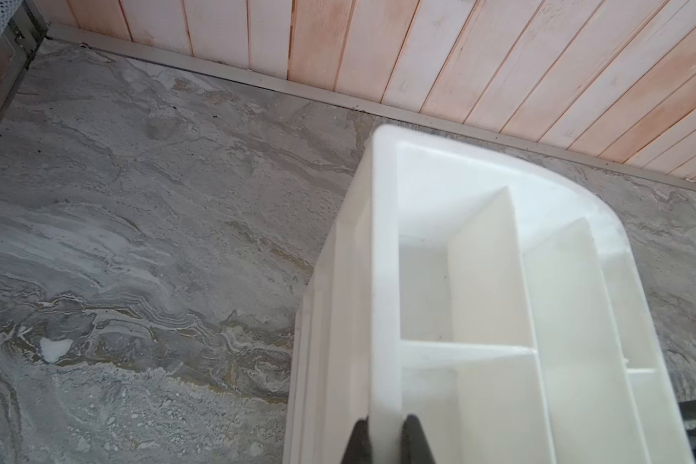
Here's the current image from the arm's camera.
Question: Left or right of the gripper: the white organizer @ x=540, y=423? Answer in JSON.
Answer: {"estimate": "right"}

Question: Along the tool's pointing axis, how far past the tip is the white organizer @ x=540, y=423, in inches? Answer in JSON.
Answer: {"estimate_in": 0.9}

